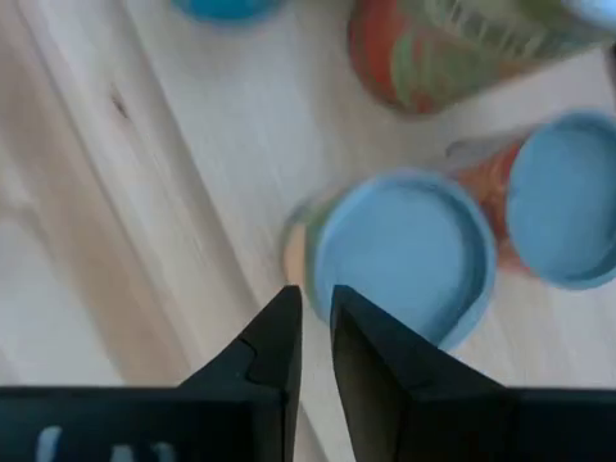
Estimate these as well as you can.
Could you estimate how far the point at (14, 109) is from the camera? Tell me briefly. About 0.192 m from the camera.
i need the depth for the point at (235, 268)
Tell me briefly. The camera is 0.225 m from the point at (235, 268).
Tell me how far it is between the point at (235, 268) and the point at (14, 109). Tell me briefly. Just about 0.134 m.
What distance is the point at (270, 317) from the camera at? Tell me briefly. About 0.085 m from the camera.
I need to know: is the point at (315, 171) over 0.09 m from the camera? Yes
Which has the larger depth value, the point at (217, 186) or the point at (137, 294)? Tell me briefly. The point at (137, 294) is more distant.
